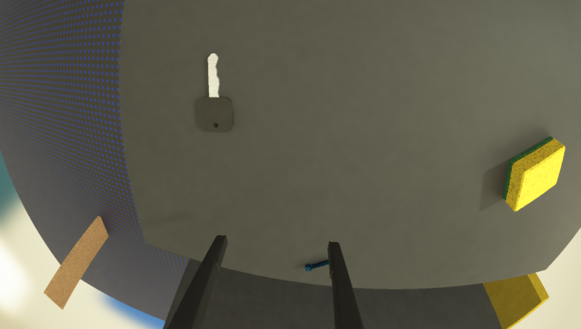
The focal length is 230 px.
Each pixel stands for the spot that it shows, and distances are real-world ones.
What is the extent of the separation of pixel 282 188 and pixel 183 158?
91 millimetres

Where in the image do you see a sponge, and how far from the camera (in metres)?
(533, 173), 0.142 metres

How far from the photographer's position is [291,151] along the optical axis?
0.584ft

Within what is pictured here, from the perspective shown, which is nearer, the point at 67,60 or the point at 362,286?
the point at 362,286

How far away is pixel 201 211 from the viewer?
217 millimetres

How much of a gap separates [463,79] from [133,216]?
7.032 feet

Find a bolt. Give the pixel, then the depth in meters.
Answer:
[316, 264], 0.244 meters

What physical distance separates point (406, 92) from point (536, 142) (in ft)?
0.669

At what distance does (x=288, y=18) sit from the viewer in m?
0.128

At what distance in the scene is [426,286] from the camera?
289 millimetres

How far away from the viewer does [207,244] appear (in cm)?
24.4

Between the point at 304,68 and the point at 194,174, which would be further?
the point at 194,174

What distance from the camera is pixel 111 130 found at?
1194 mm

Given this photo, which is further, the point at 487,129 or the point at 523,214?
the point at 523,214

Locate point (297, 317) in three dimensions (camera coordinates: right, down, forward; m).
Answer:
(0.017, 0.363, 0.462)

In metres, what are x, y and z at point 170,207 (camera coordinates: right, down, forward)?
(-0.128, 0.045, 0.217)

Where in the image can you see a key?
(215,103)

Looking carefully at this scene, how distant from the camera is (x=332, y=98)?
155 mm

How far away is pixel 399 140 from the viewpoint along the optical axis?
0.551 ft

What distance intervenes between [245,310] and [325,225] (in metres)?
0.388
